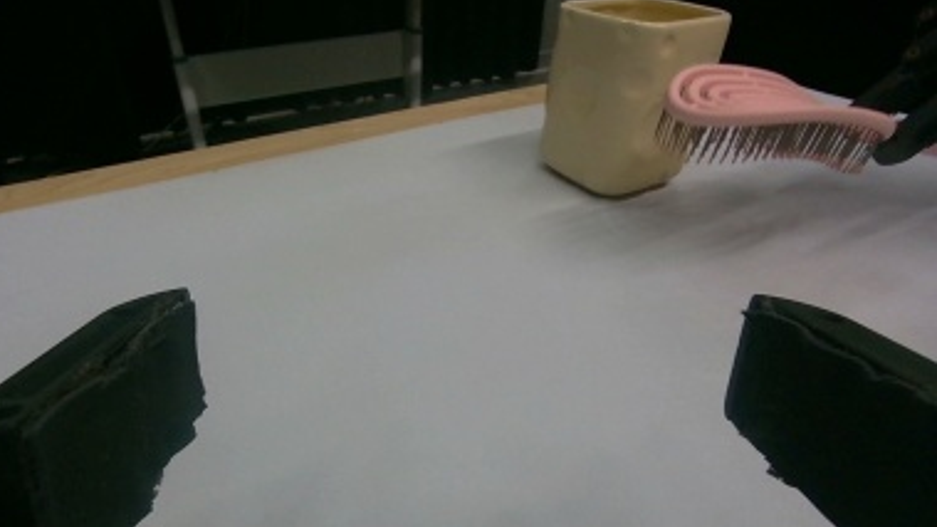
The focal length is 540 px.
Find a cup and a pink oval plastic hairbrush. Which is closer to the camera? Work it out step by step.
Cup: pixel (634, 38), depth ≈ 30.2 cm
Pink oval plastic hairbrush: pixel (742, 115), depth ≈ 25.2 cm
Compare the depths: 25.2 < 30.2
Answer: pink oval plastic hairbrush
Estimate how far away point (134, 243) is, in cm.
31.7
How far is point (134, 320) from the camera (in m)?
0.075
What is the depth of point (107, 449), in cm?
6.5
